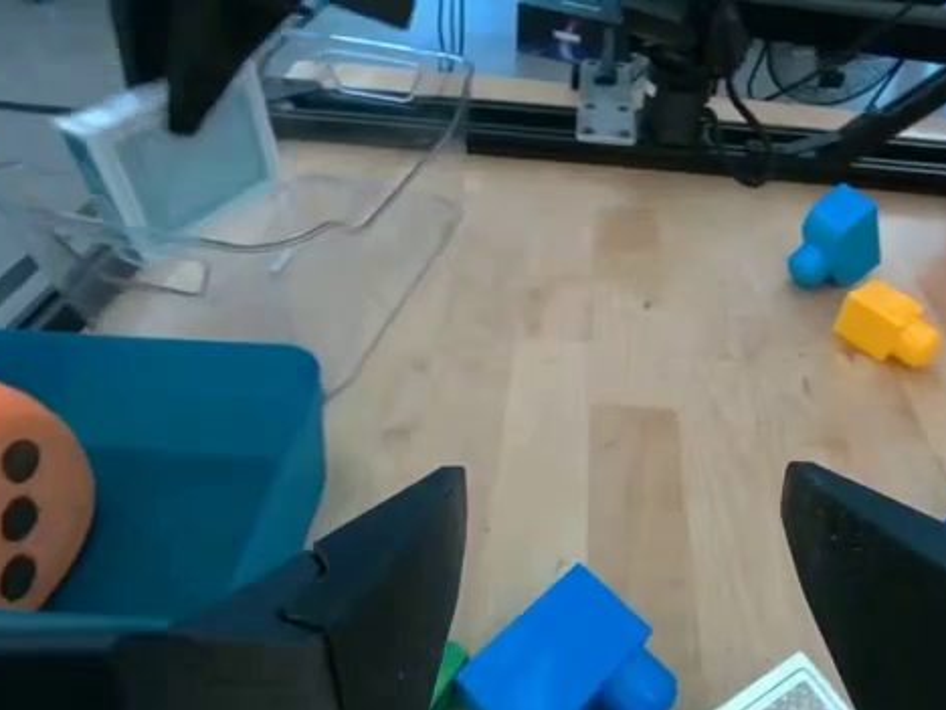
**Question:** Is it correct to say that the blue brick @ x=835, y=255 sits nearer to the camera than the orange die @ x=1, y=478?
**Answer:** No

**Question:** Sweeping the orange die @ x=1, y=478 closer to the blue brick @ x=835, y=255: fingers go on which side of the orange die @ x=1, y=478, left or right, in the camera view?
**Answer:** Left

**Question:** Would pushing the blue brick @ x=835, y=255 to the left, as seen from the camera, move it toward the orange die @ x=1, y=478?
**Answer:** Yes

**Question:** To slip past the blue box @ x=188, y=413 without contact, should the gripper travel along the right or left part of the frame?
**Answer:** Right

